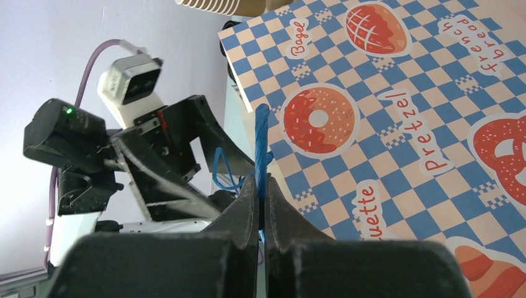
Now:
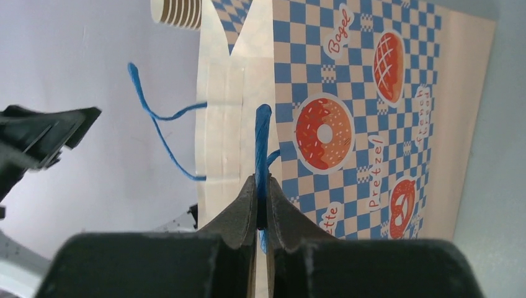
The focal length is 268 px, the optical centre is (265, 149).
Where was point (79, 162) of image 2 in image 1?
hidden
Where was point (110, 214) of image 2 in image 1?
[123, 199]
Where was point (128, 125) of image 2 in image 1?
hidden
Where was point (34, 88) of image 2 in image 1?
[53, 68]
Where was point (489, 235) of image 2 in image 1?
out of view
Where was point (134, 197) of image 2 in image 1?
hidden
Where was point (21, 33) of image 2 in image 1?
[42, 12]
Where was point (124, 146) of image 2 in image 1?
hidden
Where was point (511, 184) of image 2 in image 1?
out of view
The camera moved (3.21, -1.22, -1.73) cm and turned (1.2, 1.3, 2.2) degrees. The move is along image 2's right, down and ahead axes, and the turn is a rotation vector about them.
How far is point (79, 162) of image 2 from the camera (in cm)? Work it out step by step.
Same point in image 1: hidden, so can't triangulate
Depth ≈ 74.3 cm
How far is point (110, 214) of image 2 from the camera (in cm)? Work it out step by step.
Same point in image 1: (123, 199)
Lens distortion: small
Without the rotation = (123, 199) rotated by (-1.2, -1.3, -2.2) degrees = (117, 211)
Shift in x = 117 − 110 = 7 px, too small to triangulate
Depth ≈ 82.5 cm
